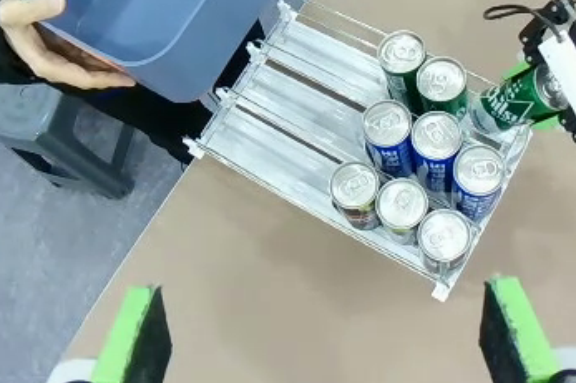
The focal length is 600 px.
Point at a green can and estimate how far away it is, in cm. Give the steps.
Location: (532, 95)
Edges: (510, 77), (532, 122)
Size in pixels = √((532 - 510)² + (122 - 77)²) = 50 px
Real size ≈ 5.0 cm
Depth = focal length × real size / size in pixels = 600 × 5.0 / 50 = 60.0 cm
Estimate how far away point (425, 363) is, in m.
0.63
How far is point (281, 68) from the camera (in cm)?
80.6
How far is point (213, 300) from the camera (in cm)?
70.3
